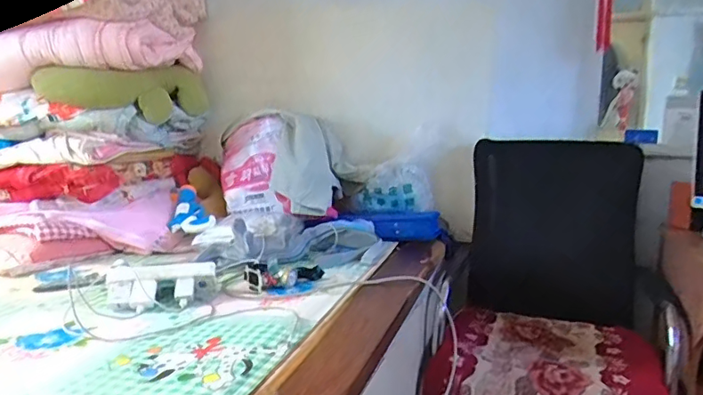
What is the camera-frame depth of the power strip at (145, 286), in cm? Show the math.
Edges: (105, 286), (216, 286)
Physical span parallel to the image plane: about 23.8 cm
Span in the image = 216 - 105 = 111 px
Focal length: about 540 px
Depth = focal length * physical span / span in the image = 540 * 23.8 / 111 = 115.8 cm
